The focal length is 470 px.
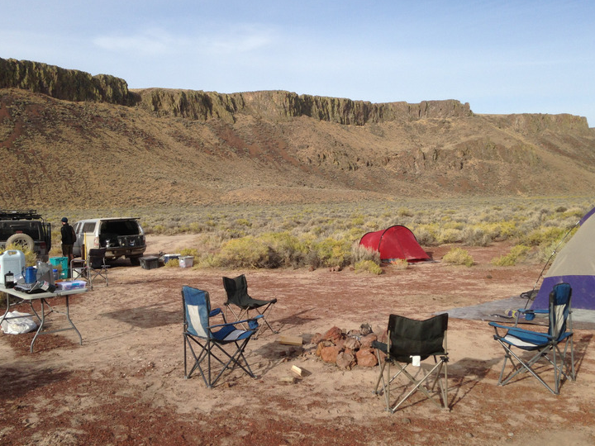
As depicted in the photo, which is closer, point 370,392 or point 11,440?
point 11,440

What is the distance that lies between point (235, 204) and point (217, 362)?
51.4 m

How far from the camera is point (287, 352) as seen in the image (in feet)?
20.4

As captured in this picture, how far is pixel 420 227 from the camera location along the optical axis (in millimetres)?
19861

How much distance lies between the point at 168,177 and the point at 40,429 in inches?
2408

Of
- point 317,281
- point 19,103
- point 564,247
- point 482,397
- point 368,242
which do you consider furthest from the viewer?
point 19,103

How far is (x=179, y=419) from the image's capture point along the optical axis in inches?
170

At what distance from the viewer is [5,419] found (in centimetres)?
426

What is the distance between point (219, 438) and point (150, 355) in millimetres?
2497

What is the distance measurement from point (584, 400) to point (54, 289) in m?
6.52

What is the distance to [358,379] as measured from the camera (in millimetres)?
5295

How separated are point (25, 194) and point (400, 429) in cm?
5574

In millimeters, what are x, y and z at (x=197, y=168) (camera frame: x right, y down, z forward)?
(-15187, -8294, 71172)

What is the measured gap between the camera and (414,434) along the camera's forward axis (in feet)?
13.3

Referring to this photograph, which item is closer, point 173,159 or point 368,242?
point 368,242

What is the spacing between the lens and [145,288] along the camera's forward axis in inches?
424

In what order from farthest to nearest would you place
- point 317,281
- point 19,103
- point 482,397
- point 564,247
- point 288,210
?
point 19,103, point 288,210, point 317,281, point 564,247, point 482,397

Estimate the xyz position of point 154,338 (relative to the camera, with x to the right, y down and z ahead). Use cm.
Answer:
(-212, 170, 689)

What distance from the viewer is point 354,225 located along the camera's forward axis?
81.2ft

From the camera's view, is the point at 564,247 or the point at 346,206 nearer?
the point at 564,247

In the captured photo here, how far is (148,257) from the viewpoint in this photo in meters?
15.5

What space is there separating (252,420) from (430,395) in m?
1.79

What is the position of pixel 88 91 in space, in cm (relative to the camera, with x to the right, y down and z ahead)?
(-3400, -2137, 7618)
